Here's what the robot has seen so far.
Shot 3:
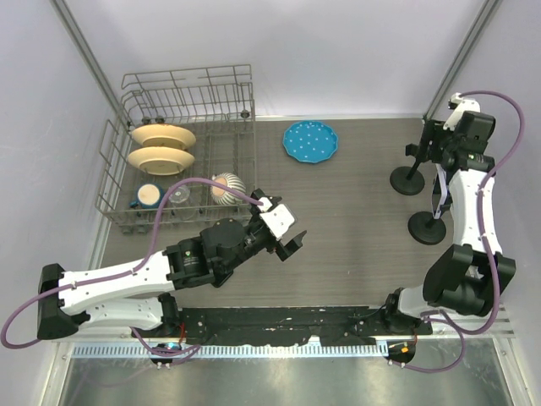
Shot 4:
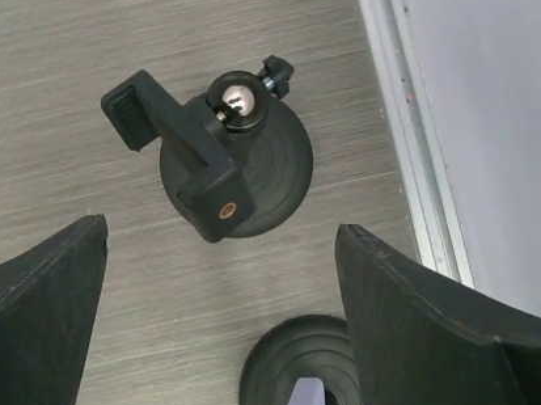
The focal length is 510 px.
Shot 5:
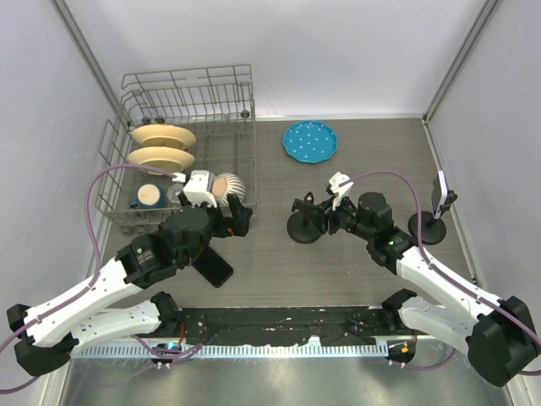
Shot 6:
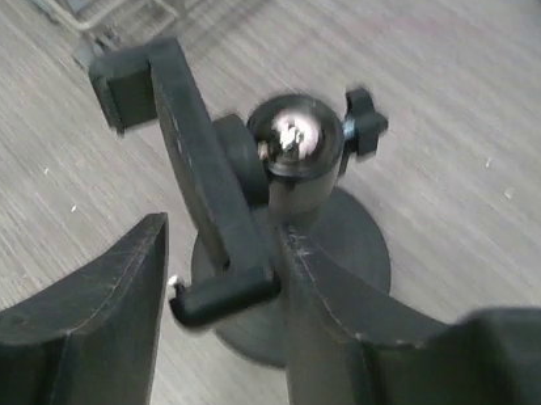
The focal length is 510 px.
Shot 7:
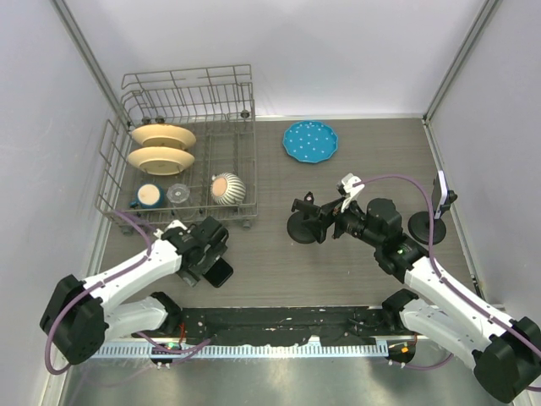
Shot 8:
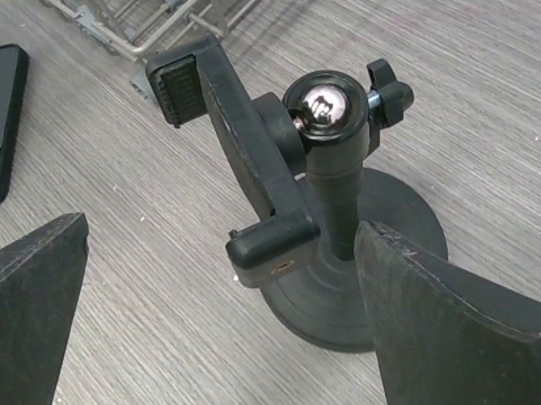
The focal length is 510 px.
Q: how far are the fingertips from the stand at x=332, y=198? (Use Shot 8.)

7.0 cm.

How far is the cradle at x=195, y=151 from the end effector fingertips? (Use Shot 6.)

Distance is 3.7 cm.

